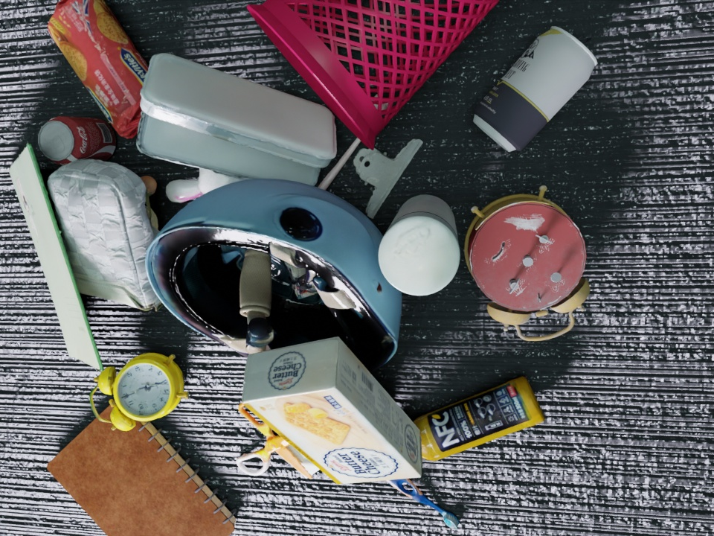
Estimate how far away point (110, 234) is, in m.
0.716
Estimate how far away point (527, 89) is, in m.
0.648
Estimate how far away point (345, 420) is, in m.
0.673
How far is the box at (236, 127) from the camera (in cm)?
73.9
